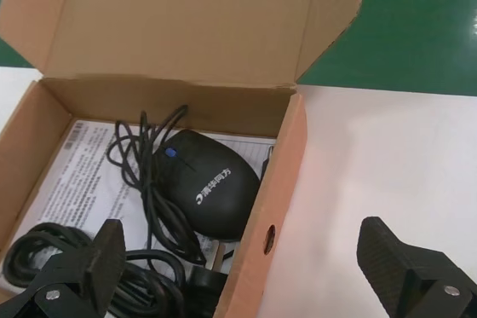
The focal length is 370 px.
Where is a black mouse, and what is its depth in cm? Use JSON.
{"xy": [207, 176], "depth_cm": 23.2}
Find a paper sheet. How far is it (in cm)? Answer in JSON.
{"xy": [84, 196], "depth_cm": 30.5}
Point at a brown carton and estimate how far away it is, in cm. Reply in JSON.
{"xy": [135, 55], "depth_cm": 27.6}
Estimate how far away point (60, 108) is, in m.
0.333
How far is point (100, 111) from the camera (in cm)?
32.4
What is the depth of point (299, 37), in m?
0.227
